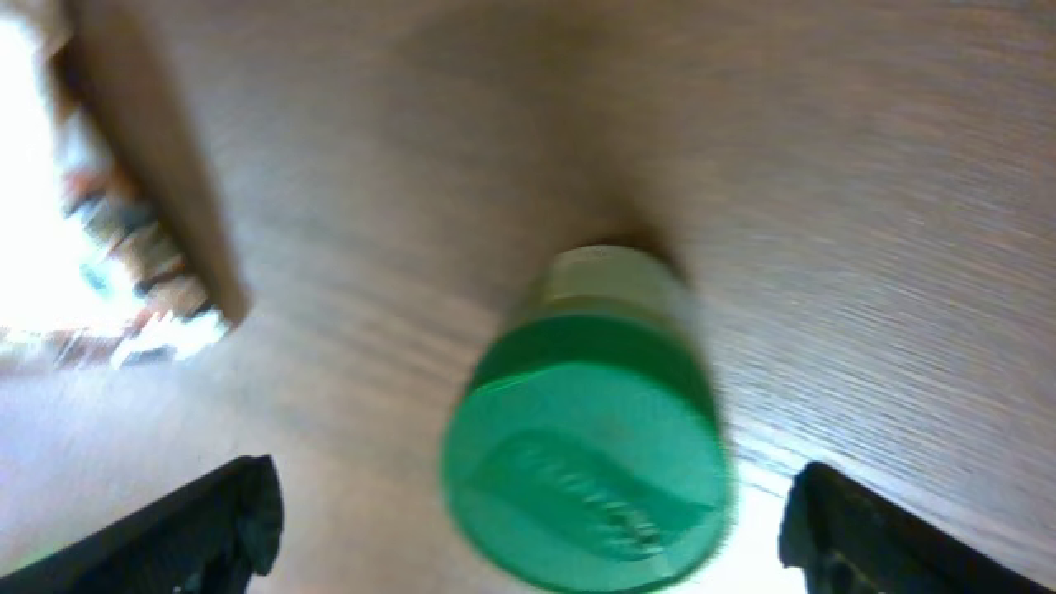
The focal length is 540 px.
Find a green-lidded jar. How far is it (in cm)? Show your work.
Location: (588, 479)
Edges: (442, 458), (711, 397)
Span in pixels = √((711 − 442)² + (458 − 397)²) = 276 px
Actual span ≈ 5.8 cm
Distance from the camera = focal length × actual span ÷ span in pixels = 540 × 5.8 ÷ 276 = 11.3 cm
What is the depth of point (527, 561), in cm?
11.8
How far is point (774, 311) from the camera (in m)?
0.18
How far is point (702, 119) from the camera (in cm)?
16.3
